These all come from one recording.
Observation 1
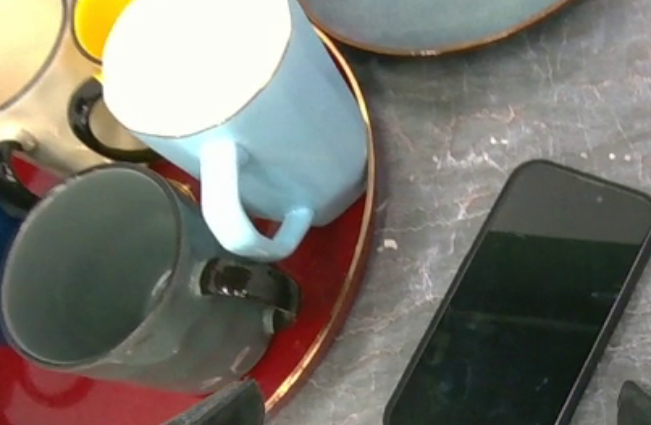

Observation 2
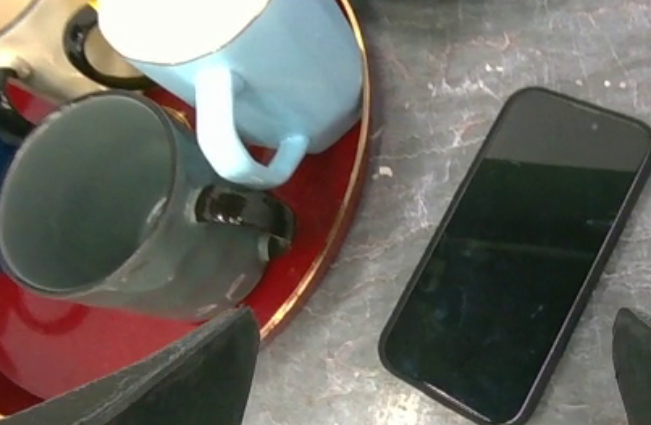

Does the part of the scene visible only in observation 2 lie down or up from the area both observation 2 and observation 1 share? down
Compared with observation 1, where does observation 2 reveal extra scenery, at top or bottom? bottom
